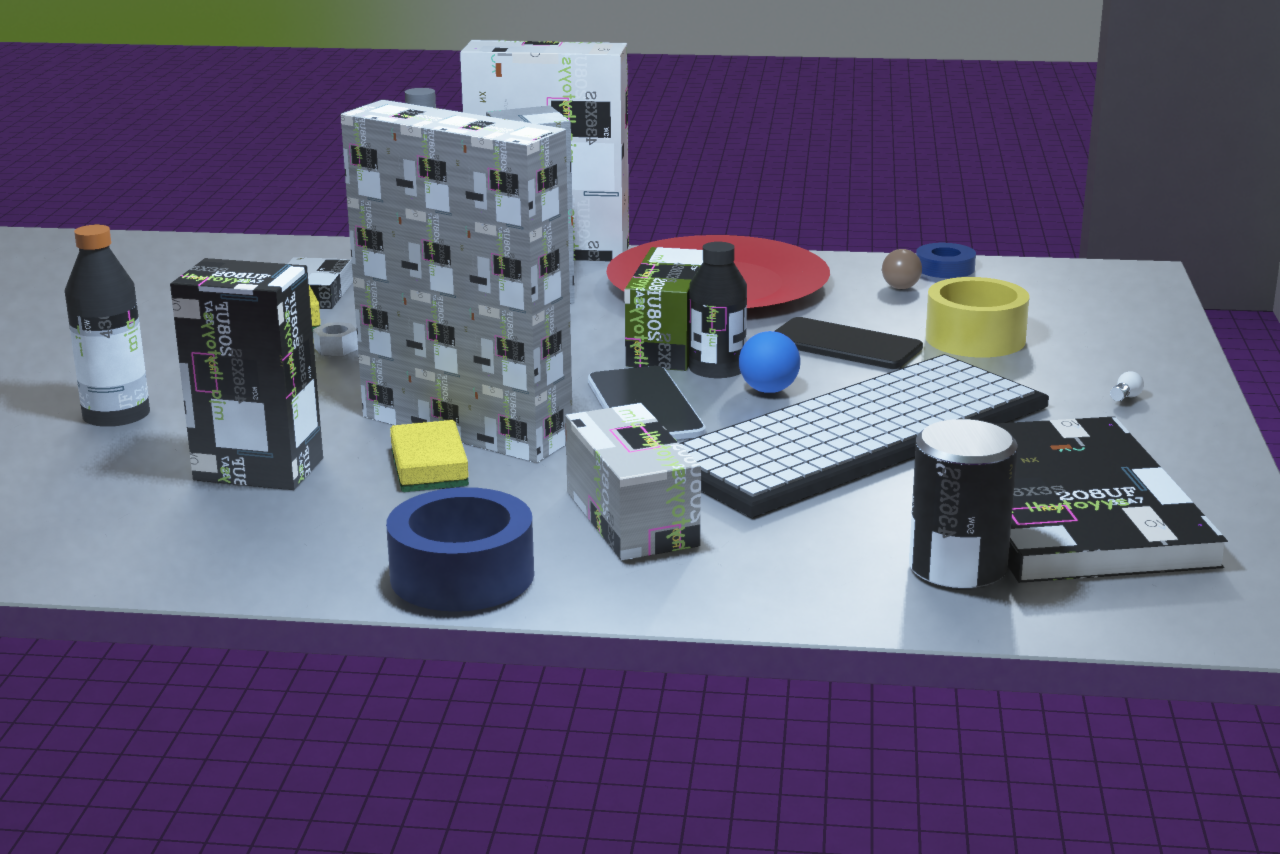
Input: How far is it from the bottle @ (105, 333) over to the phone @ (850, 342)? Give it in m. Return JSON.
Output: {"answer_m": 0.70}
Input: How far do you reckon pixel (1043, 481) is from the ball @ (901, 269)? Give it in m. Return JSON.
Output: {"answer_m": 0.51}
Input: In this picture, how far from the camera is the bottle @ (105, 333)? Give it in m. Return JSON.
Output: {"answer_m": 1.63}
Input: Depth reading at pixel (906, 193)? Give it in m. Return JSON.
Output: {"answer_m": 4.74}
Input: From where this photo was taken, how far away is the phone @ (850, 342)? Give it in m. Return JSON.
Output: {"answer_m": 1.82}
